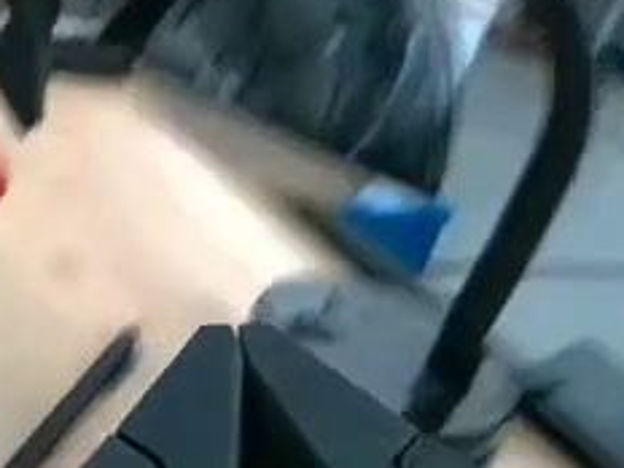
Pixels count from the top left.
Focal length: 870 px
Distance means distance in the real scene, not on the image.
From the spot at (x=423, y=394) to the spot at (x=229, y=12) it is 196 millimeters.
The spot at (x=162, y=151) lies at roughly 644 millimeters from the camera.
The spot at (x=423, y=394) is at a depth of 391 millimeters.
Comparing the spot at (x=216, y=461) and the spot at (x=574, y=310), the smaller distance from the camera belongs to the spot at (x=216, y=461).
